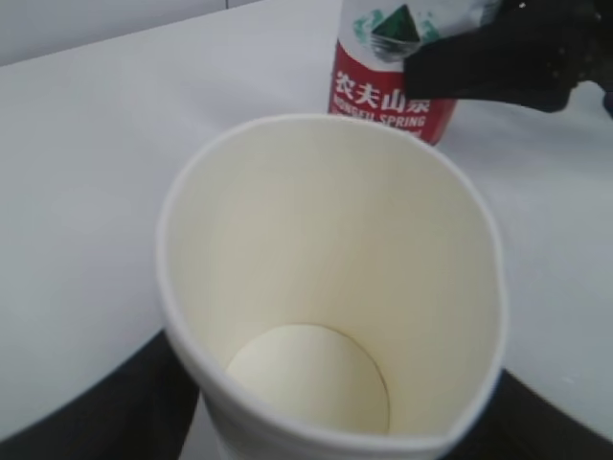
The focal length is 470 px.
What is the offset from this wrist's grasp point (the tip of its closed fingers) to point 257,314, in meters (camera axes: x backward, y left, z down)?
(-0.024, 0.017, -0.001)

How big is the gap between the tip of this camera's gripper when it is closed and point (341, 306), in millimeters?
28

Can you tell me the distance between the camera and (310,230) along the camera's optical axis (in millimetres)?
127

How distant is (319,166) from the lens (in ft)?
0.370

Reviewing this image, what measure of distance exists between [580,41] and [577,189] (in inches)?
5.05

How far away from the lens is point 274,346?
15.2cm

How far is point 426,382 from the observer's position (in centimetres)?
11.3

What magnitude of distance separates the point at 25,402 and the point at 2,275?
71mm

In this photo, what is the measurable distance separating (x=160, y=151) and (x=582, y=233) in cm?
25.5

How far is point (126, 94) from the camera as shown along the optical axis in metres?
0.356

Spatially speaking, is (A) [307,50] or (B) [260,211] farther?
(A) [307,50]

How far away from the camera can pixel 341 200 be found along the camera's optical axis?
0.119 m

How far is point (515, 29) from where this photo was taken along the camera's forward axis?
197 mm

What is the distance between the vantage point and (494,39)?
200 mm

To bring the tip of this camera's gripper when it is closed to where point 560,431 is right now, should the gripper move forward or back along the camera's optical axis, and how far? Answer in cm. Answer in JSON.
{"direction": "back", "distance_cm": 4.7}

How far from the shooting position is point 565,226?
0.269 meters

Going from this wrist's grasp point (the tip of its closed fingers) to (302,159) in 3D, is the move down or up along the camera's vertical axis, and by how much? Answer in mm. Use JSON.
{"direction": "up", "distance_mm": 45}

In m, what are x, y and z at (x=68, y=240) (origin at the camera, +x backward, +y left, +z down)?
(-0.241, 0.121, 0.013)

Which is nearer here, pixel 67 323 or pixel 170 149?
pixel 67 323

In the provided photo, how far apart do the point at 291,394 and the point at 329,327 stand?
2.5cm

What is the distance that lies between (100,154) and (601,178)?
1.048 ft

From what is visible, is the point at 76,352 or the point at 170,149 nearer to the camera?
the point at 76,352

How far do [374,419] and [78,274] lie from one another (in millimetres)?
156

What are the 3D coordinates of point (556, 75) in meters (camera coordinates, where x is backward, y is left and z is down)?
(-0.202, -0.106, -0.059)

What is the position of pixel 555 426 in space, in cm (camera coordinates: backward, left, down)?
(-7.5, -3.9, 3.4)

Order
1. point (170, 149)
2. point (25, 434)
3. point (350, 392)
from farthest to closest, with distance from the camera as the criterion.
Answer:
point (170, 149), point (350, 392), point (25, 434)

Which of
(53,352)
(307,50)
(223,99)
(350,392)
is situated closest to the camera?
(350,392)
